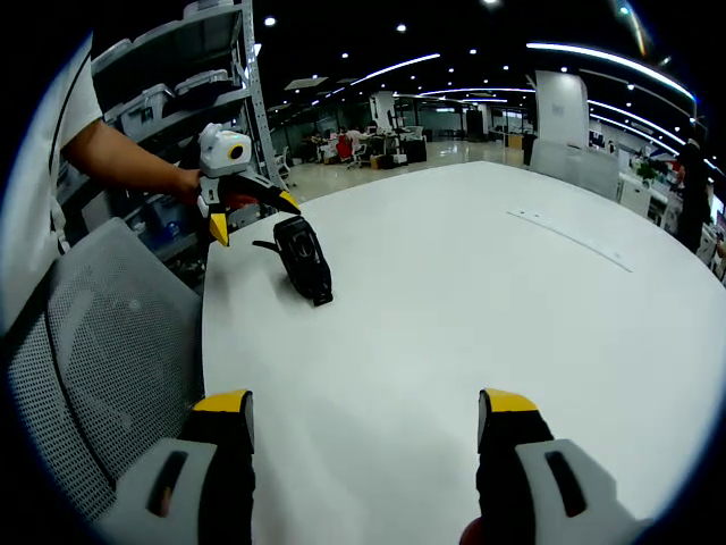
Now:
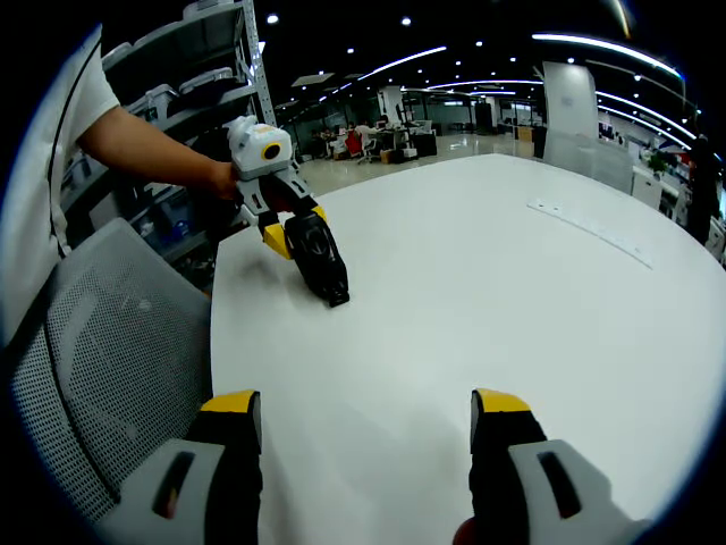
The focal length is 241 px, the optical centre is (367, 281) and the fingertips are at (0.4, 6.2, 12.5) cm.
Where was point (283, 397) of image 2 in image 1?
[273, 396]
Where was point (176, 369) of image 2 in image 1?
[169, 365]
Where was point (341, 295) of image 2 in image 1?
[325, 295]
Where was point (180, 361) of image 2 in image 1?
[173, 356]
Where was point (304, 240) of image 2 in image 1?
[291, 243]
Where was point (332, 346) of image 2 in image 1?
[318, 344]
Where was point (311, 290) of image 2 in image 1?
[297, 290]
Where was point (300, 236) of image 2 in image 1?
[287, 239]
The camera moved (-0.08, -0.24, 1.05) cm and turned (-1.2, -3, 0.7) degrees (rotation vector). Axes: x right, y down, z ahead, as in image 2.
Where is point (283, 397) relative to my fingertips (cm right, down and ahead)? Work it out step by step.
In image 1: (273, 396)
Lens distortion: too large to triangulate
Depth by eye ≈ 17.7 cm
Right of the camera ≈ -7.1 cm
Down from the camera ≈ 9.9 cm
Offset = (right, down, depth) - fingertips = (-7.1, 9.9, 17.7) - (0.4, 6.2, 12.5) = (-7.5, 3.7, 5.2) cm
Between the fingers? no
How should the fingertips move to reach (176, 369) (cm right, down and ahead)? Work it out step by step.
In image 1: (169, 365)
Lens distortion: too large to triangulate
Depth by eye ≈ 18.4 cm
Right of the camera ≈ -20.4 cm
Down from the camera ≈ 9.5 cm
Offset = (right, down, depth) - fingertips = (-20.4, 9.5, 18.4) - (0.4, 6.2, 12.5) = (-20.8, 3.3, 5.9) cm
Between the fingers? no
